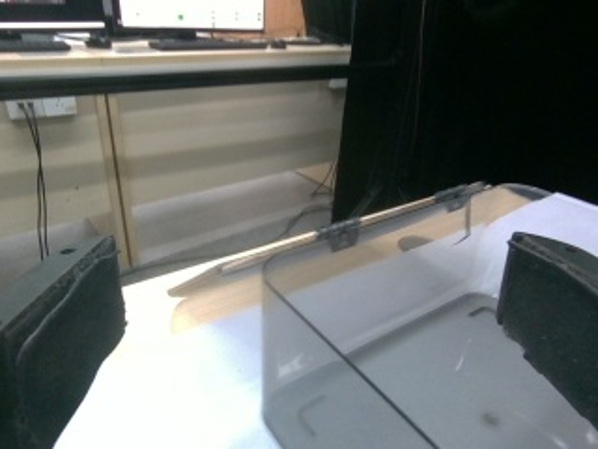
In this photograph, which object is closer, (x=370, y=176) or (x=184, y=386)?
(x=184, y=386)

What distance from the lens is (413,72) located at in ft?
4.339

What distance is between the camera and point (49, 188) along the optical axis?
116.7 centimetres

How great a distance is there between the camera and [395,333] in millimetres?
298

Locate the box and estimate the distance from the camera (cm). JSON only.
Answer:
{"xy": [395, 356], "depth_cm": 27.9}

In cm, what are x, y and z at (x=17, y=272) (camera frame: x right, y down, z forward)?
(-102.7, 17.4, 140.1)

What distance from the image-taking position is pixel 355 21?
120.0cm

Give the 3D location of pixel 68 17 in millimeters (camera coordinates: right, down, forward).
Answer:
(-780, -698, 1307)

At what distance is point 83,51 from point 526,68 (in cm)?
132.2

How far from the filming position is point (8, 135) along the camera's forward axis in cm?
104.0

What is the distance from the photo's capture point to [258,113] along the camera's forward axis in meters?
1.547

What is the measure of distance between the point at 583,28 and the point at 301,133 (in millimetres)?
963

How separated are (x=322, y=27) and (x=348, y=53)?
45.5 cm

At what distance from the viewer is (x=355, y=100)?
4.395 feet

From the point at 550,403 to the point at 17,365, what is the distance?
291mm

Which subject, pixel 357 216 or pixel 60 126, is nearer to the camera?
pixel 60 126

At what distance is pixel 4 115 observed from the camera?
1017 millimetres

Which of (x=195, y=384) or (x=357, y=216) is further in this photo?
(x=357, y=216)
